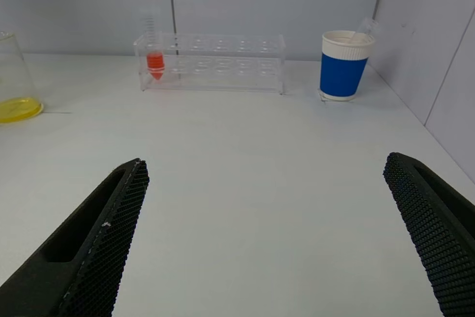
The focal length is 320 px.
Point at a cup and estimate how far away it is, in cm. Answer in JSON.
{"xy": [344, 54], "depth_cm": 45.3}
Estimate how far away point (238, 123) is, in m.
0.44
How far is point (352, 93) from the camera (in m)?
0.50
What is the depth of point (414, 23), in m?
0.48
